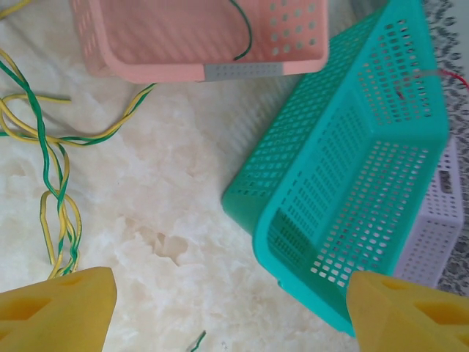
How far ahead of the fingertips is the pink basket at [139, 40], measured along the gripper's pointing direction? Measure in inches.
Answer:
Approx. 7.9 inches.
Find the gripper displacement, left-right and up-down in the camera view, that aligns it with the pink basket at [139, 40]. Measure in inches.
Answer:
Move the gripper 3.1 inches to the left and 2.8 inches up.
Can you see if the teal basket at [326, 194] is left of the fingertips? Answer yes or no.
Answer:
no
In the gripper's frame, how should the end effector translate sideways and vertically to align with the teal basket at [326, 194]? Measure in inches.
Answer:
The in-plane displacement from the gripper axis to the teal basket at [326, 194] amounts to 5.7 inches to the right and 5.6 inches down.
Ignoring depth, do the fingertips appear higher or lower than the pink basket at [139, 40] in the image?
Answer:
The fingertips are lower in the image.
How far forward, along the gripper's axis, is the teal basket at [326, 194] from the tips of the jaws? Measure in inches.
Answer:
About 12.5 inches, forward only.
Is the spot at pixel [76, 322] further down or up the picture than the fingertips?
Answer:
In the picture, the spot at pixel [76, 322] appears further down.
